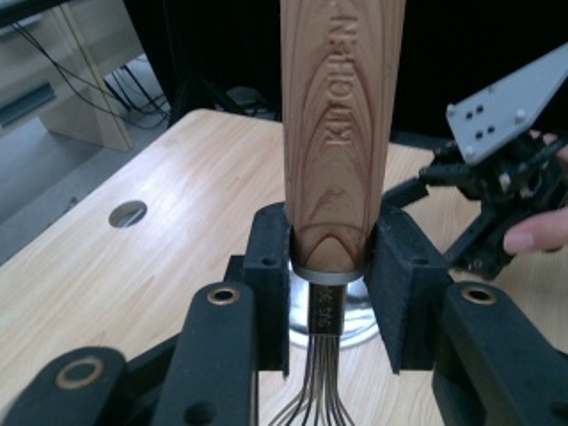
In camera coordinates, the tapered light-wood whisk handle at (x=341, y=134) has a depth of 0.08 metres.
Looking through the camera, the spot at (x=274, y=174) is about 0.51 metres away.
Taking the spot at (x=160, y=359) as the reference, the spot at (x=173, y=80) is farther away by 1.35 metres.
